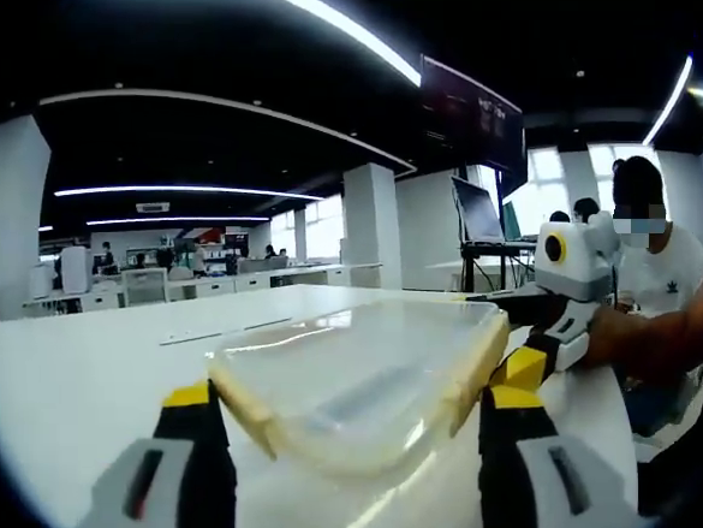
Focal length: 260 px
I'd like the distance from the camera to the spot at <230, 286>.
I'd say 221 cm.

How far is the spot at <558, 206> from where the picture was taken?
The camera is 323 cm from the spot at <558, 206>.

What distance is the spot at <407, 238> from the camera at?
Its depth is about 497 cm.

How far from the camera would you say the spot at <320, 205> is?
I'd say 569 cm.

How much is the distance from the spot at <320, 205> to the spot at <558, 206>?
approx 495 cm

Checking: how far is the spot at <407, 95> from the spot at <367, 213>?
Roughly 218 cm.

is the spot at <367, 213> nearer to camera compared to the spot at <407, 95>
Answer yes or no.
No.

